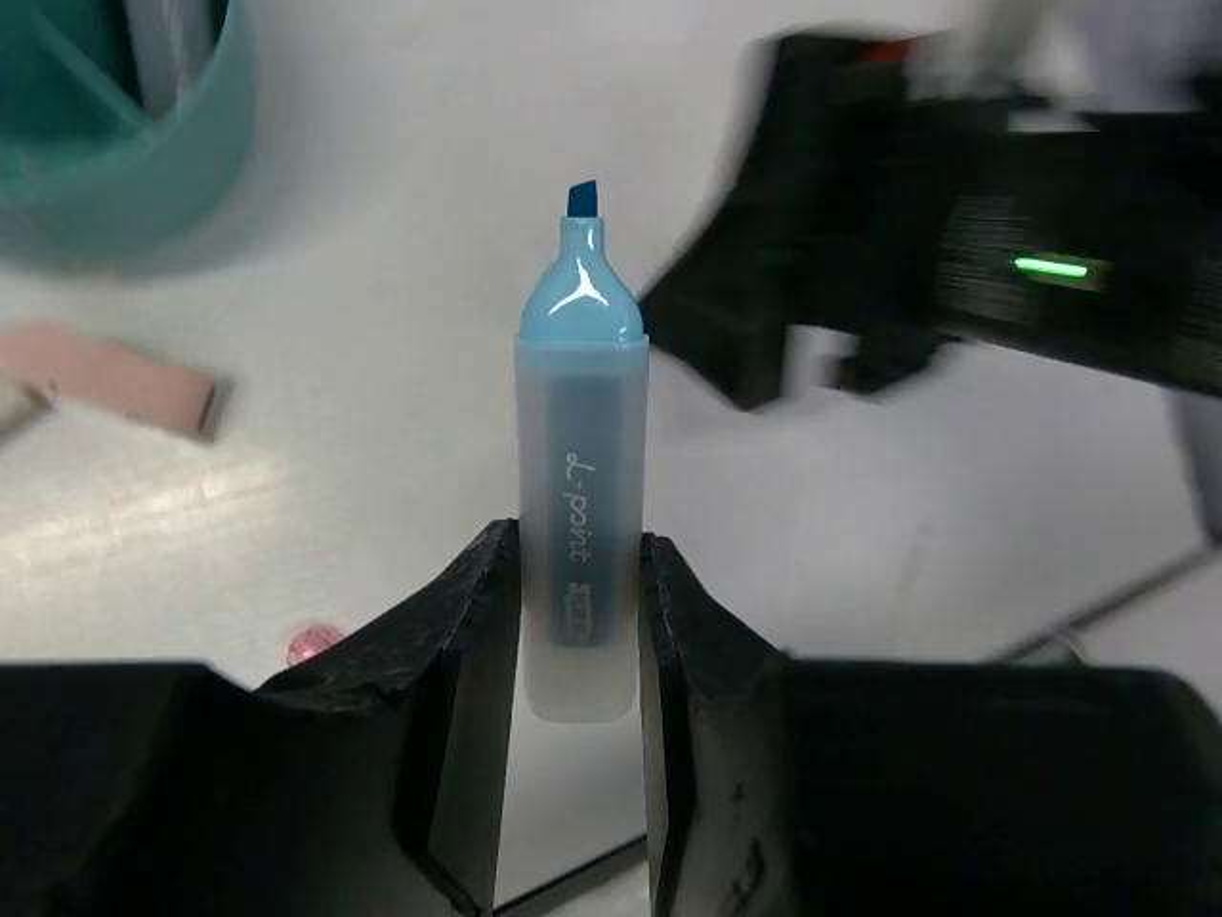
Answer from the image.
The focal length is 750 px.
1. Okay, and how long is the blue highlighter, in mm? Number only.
102
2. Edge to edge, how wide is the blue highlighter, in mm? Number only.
22
